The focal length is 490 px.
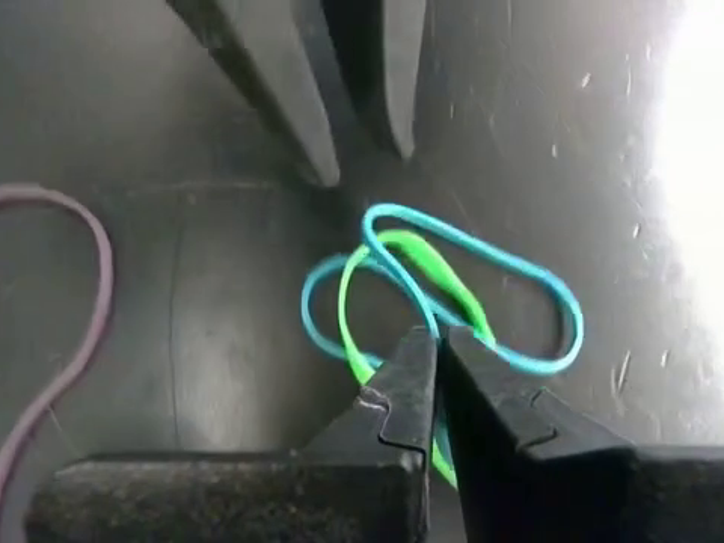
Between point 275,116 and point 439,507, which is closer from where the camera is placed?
point 275,116

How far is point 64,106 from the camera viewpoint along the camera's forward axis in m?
0.140

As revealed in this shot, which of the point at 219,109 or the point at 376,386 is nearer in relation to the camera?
the point at 376,386

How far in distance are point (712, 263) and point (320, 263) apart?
0.126m

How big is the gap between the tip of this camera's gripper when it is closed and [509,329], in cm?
3.6

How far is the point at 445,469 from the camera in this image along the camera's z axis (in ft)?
0.399

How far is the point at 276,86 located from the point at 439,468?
9.5 cm

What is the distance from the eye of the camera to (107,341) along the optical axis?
0.403 ft

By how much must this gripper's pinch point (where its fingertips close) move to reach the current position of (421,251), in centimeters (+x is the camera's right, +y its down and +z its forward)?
(-0.2, -2.4, 2.8)

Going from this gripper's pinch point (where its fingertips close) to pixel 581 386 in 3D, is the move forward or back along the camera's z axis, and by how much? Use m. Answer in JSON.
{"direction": "forward", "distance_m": 0.026}

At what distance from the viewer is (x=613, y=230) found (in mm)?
150

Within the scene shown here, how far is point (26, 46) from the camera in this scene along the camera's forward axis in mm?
144

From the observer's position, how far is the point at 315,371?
0.415 feet

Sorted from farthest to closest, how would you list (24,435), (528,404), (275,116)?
(24,435), (275,116), (528,404)

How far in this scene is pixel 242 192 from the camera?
0.455ft

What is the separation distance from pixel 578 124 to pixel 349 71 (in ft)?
0.308

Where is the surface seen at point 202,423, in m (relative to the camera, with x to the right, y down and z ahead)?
(-0.038, 0.036, 0.120)

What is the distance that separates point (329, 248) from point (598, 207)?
0.086m

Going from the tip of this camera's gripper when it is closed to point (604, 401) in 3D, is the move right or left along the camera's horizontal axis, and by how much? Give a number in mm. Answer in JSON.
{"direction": "right", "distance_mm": 49}

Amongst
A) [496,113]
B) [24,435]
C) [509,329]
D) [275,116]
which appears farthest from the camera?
[496,113]

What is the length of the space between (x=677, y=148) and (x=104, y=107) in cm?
18.2

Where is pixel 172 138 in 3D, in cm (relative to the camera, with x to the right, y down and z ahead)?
(-5.2, -3.7, 14.1)

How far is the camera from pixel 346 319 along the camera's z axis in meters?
0.131

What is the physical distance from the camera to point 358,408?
0.069 m

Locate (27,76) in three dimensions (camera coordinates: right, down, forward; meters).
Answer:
(-0.091, -0.053, 0.141)

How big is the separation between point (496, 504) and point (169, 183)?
0.374 feet

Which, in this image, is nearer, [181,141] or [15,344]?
[15,344]
